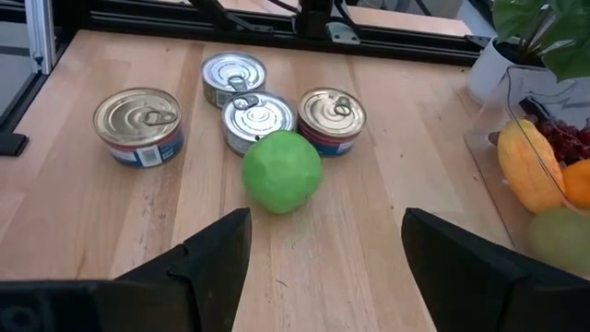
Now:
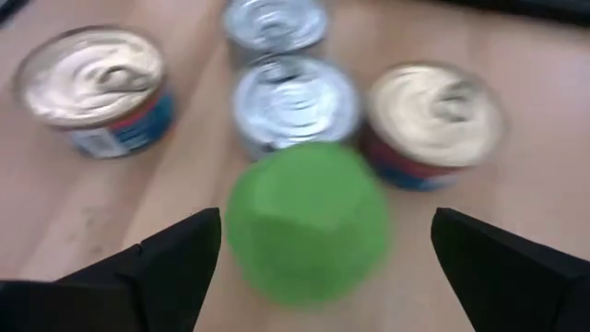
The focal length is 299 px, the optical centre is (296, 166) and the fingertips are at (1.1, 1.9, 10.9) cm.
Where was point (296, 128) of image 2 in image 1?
[263, 131]
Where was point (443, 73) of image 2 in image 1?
[332, 93]
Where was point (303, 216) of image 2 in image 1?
[284, 160]
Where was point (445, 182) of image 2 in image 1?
[348, 147]
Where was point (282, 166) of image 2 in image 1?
[270, 140]
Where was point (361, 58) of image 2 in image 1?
[287, 89]
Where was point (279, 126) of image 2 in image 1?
[254, 131]
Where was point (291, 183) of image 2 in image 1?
[275, 149]
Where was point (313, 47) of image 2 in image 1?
[261, 87]
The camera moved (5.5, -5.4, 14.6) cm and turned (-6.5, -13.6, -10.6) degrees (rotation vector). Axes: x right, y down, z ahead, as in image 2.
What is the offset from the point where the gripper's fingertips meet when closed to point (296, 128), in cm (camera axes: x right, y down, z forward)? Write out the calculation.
Match in image 1: (263, 131)
Lens distortion: small
With the camera's turn undone = (263, 131) rotated by (6.5, 13.6, 10.6) degrees = (344, 97)
Shift in x = 344 - 296 = 48 px
Pixels from centre = 344 - 296 = 48 px
Depth = (focal length * move right - pixels from centre * move ahead) / shift = (299 * 5.5 - 48 * 14.6) / 48 = (1644.5 - 700.8) / 48 = 943.7 / 48 = 19.7 cm
Right of the camera = (x - centre x) * depth / focal length = (296 - 296) * 19.7 / 299 = 0.0 cm
Down from the camera = (y - centre y) * depth / focal length = (128 - 166) * 19.7 / 299 = -2.5 cm
From the fingertips = (right, down, depth) - fingertips = (0.0, -2.5, 19.7) - (1.1, 1.9, 10.9) = (-1.1, -4.4, 8.8) cm
Between the fingers? no
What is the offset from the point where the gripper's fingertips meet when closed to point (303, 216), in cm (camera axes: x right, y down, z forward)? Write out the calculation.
Match in image 1: (284, 160)
Lens distortion: small
With the camera's turn undone = (284, 160) rotated by (6.5, 13.6, 10.6) degrees = (360, 130)
Shift in y = 130 - 216 = -86 px
Pixels from centre = 130 - 166 = -36 px
Depth = (focal length * move down - pixels from centre * move ahead) / shift = (299 * (-5.4) - (-36) * 14.6) / (-86) = (-1614.6 - (-525.6)) / (-86) = -1089 / (-86) = 12.7 cm
Right of the camera = (x - centre x) * depth / focal length = (303 - 296) * 12.7 / 299 = 0.3 cm
Down from the camera = (y - centre y) * depth / focal length = (216 - 166) * 12.7 / 299 = 2.1 cm
From the fingertips = (right, down, depth) - fingertips = (0.3, 2.1, 12.7) - (1.1, 1.9, 10.9) = (-0.8, 0.2, 1.8) cm
Between the fingers? maybe
